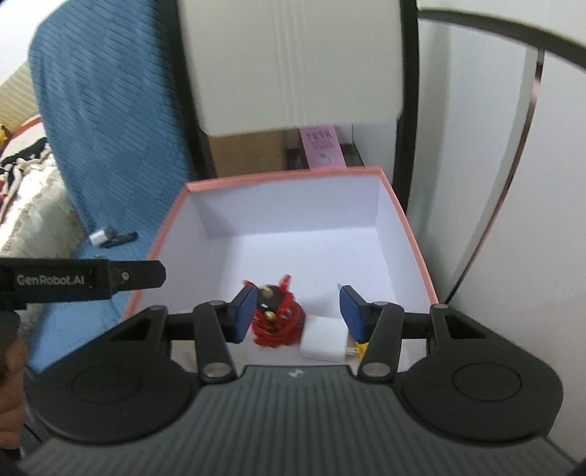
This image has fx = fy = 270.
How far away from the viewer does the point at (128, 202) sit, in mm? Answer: 472 mm.
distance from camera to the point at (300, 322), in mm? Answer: 293 mm.
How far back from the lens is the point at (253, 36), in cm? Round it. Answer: 29 cm.
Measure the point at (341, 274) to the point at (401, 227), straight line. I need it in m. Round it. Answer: 0.12 m.
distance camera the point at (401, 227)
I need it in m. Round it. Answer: 0.31 m.
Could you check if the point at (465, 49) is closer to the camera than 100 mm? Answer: No.
